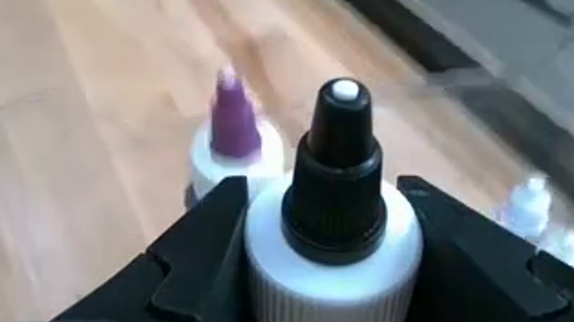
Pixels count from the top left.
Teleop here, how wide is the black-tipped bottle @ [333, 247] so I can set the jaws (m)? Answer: Roughly 0.012 meters.
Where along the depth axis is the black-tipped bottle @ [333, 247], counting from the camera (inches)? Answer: Maybe 3.2 inches.
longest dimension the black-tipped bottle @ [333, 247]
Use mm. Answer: About 26 millimeters.
